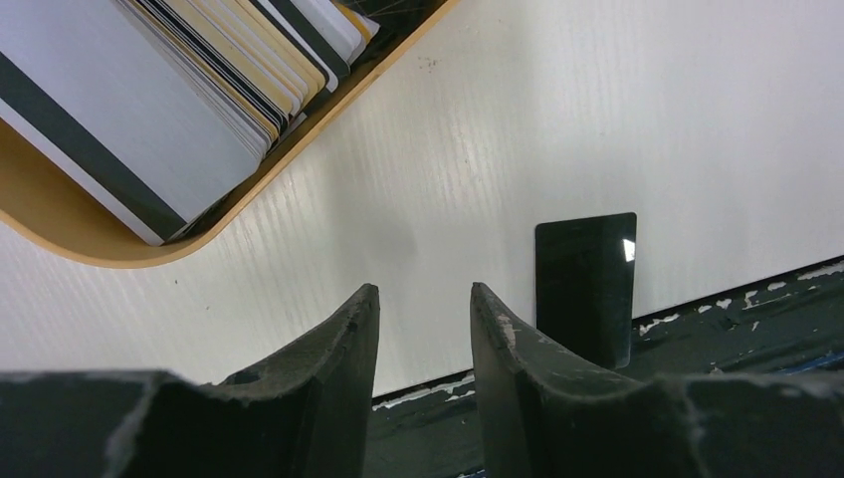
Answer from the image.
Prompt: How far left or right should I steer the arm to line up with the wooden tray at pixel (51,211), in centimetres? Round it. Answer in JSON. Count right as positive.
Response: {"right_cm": -11}

